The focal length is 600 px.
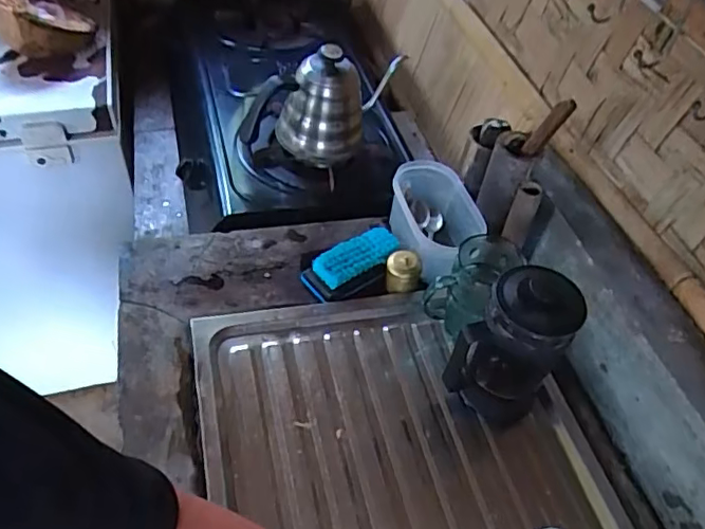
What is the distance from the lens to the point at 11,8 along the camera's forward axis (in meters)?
1.011

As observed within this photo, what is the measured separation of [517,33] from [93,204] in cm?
81.1

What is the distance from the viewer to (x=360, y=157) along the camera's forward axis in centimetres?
95.6

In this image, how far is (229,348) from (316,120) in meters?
0.380

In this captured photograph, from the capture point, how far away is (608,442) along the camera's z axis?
664 mm

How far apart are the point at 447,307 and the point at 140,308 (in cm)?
36.9

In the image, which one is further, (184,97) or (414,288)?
(184,97)

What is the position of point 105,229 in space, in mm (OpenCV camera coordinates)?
(-481, -69, 1155)

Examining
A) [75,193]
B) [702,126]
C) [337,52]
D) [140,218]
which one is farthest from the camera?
[75,193]

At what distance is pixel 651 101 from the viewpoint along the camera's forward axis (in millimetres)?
677

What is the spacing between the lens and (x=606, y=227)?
730mm

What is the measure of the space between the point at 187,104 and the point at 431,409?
2.605ft

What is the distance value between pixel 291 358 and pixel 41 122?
0.642 metres

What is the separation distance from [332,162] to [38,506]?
0.747 meters

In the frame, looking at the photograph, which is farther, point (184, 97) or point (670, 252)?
point (184, 97)

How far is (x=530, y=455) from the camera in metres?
0.666

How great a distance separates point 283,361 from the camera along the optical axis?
0.692 meters

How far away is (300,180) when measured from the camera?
0.926 m

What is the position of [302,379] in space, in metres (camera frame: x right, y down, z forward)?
(-0.056, 0.129, 0.672)

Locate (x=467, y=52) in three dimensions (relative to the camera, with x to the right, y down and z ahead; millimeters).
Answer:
(202, -372, 1046)

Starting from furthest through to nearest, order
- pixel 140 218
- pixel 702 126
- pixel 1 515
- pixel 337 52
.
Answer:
pixel 140 218, pixel 337 52, pixel 702 126, pixel 1 515

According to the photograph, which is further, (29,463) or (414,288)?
(414,288)

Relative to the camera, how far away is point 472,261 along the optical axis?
2.325ft
